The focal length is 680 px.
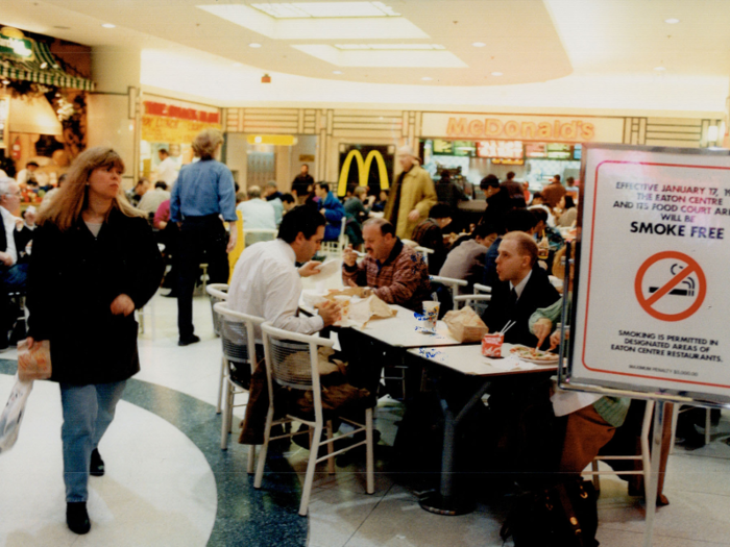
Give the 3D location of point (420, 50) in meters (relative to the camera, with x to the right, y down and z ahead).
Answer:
(0.81, -3.25, 9.94)

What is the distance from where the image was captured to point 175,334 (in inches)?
237

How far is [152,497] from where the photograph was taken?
3.03m

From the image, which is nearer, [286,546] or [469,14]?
[286,546]

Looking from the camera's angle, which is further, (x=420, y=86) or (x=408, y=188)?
(x=420, y=86)

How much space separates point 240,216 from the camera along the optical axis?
8.11 meters

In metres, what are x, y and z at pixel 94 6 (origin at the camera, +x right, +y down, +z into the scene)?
(-2.52, -2.48, 6.35)

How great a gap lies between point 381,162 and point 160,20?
27.1 feet

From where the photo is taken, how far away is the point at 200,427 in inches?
154

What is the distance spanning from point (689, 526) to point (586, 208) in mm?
1845

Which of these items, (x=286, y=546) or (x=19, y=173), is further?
(x=19, y=173)

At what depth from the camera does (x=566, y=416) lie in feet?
9.27

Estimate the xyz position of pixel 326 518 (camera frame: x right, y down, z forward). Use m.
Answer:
(-0.16, 1.04, 2.89)

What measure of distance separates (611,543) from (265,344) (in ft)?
5.42

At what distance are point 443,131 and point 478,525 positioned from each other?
1230cm

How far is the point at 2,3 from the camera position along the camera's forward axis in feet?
13.5

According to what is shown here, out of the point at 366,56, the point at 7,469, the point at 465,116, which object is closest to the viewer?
the point at 7,469

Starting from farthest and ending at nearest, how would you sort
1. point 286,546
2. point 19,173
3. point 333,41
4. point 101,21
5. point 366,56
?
1. point 366,56
2. point 333,41
3. point 101,21
4. point 19,173
5. point 286,546

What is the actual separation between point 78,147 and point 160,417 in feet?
6.51

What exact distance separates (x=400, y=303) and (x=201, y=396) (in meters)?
1.45

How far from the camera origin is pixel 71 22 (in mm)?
5422

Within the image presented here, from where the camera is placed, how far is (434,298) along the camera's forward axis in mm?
4270

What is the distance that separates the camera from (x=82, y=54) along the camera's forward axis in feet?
19.9
